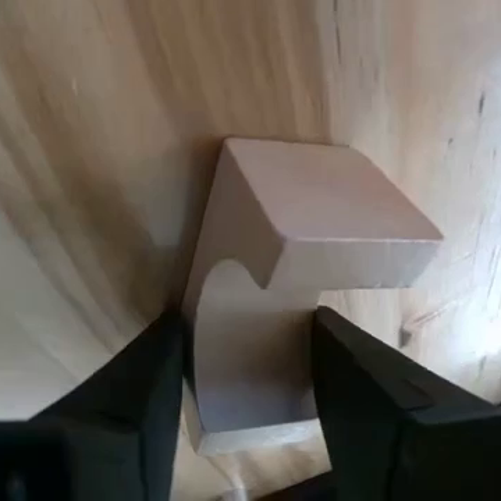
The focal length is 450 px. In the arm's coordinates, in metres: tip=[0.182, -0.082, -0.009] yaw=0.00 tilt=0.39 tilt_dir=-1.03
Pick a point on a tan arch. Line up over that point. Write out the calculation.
Tan arch: at (290, 279)
Spot straight below the gripper: (246, 329)
Gap right in the image ≈ -0.003 m
Gap up in the image ≈ 0.037 m
Image right, in the arm's axes = (cos(yaw), sin(yaw)) = (cos(0.00), sin(0.00)) = (1.000, 0.000)
Image up, in the arm's axes = (-sin(yaw), cos(yaw)) = (0.000, 1.000)
Move = gap right * image right + gap up * image up = -0.003 * (1.000, 0.000) + 0.037 * (0.000, 1.000) = (-0.003, 0.037) m
Target = tip + move = (0.182, -0.082) + (-0.003, 0.037) = (0.179, -0.045) m
Length of the move = sqrt((-0.003)^2 + 0.037^2) = 0.037 m
Lined up already (within 0.02 m)? 0.037 >= 0.02, so no
